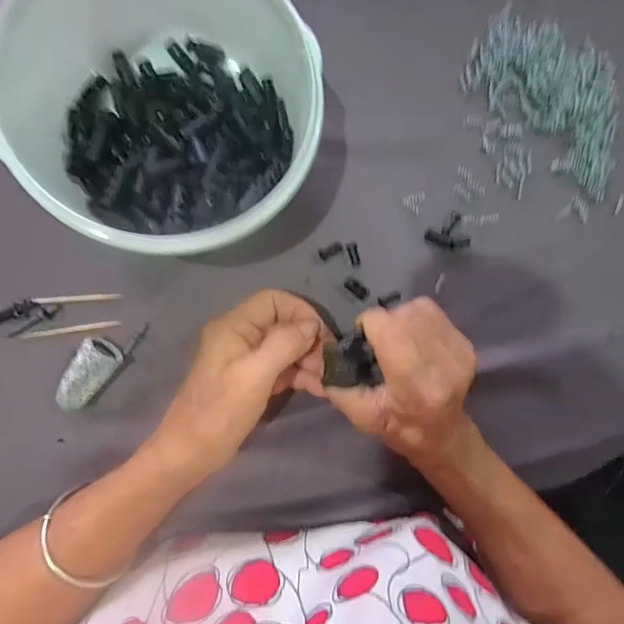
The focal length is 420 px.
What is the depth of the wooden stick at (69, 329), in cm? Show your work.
Edges: (18, 337), (120, 323)
Physical size ~ 6.7 cm
Apparent size = sqrt((120 - 18)**2 + (337 - 323)**2) = 103 px
Distance from the camera = focal length * physical size / apparent size = 420 * 6.7 / 103 = 27.3 cm
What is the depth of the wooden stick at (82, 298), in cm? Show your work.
Edges: (32, 301), (122, 296)
Physical size ~ 5.8 cm
Apparent size = sqrt((122 - 32)**2 + (301 - 296)**2) = 90 px
Distance from the camera = focal length * physical size / apparent size = 420 * 5.8 / 90 = 27.1 cm
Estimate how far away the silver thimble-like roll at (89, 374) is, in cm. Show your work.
Edges: (110, 340), (63, 410)
Physical size ~ 5.4 cm
Apparent size = sqrt((110 - 63)**2 + (410 - 340)**2) = 84 px
Distance from the camera = focal length * physical size / apparent size = 420 * 5.4 / 84 = 27.0 cm
